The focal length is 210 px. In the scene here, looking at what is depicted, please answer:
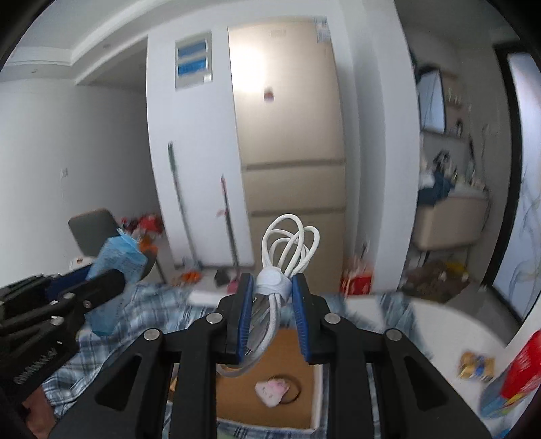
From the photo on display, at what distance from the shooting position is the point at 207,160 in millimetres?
1510

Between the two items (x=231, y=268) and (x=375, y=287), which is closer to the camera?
(x=375, y=287)

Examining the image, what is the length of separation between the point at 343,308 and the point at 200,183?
147.3cm

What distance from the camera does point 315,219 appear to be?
3.485ft

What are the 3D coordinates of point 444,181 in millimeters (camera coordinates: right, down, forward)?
(1065, -267, 912)

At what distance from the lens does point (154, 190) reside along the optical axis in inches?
126.86

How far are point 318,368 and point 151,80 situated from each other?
2093 mm

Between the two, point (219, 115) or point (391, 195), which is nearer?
point (391, 195)

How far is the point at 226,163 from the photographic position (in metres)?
1.509

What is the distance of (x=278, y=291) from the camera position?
0.110m

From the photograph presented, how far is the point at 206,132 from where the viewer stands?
4.677 ft

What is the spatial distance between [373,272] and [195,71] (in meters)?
1.996

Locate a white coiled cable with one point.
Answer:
(287, 256)

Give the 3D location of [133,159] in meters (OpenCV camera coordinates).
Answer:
(-2.152, -1.039, 2.653)

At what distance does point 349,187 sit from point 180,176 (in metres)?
1.358

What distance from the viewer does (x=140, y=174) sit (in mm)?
2849

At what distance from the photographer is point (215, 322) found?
2.86 inches

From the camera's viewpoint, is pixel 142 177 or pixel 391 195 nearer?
pixel 391 195
